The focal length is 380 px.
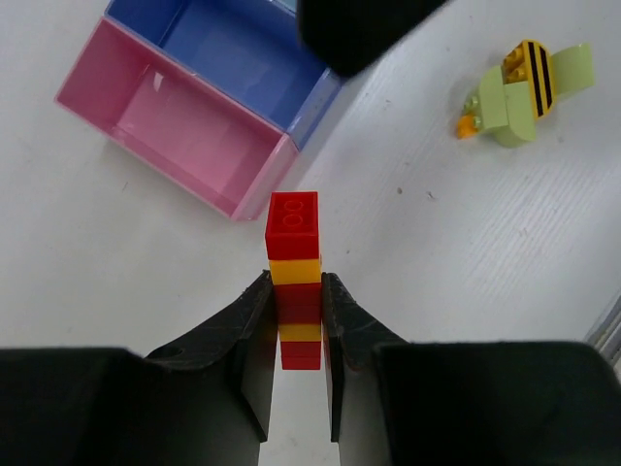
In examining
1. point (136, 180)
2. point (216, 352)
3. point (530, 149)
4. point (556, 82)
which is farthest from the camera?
point (136, 180)

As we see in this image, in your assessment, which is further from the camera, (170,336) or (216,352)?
(170,336)

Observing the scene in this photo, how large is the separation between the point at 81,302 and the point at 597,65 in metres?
0.513

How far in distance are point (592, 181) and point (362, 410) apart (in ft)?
1.201

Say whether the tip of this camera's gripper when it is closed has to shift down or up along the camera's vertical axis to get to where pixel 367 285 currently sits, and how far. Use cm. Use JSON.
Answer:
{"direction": "down", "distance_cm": 2.6}

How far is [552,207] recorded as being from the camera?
1.075 feet

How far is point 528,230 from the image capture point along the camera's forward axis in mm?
330

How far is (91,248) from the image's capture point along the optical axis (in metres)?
0.359

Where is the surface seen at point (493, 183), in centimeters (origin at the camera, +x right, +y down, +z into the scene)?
(15.8, -4.8, 33.0)

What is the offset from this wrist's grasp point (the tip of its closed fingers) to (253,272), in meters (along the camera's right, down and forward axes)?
(-0.049, 0.015, 0.200)

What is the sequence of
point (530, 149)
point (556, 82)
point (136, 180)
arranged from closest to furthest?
point (556, 82) → point (530, 149) → point (136, 180)

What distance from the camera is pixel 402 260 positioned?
339mm

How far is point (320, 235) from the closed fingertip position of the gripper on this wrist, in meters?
0.195

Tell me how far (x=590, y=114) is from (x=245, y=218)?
307 mm

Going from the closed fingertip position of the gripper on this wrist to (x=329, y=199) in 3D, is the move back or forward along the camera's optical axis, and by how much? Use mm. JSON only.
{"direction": "forward", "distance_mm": 192}

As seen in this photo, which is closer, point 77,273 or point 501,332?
point 501,332

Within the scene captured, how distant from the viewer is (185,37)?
13.39 inches

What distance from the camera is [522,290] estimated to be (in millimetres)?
333

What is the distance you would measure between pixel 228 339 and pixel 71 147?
0.362 metres

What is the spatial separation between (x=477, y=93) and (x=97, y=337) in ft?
1.328

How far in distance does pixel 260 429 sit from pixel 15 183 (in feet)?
1.271

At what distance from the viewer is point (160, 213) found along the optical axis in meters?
0.353

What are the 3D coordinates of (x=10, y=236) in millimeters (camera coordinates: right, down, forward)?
(-295, -2, 365)

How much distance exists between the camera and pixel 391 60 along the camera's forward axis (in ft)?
1.088

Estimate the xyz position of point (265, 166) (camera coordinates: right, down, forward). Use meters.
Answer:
(-0.034, -0.051, 0.270)

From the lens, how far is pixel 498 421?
0.030 m

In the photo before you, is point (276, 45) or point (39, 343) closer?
point (276, 45)
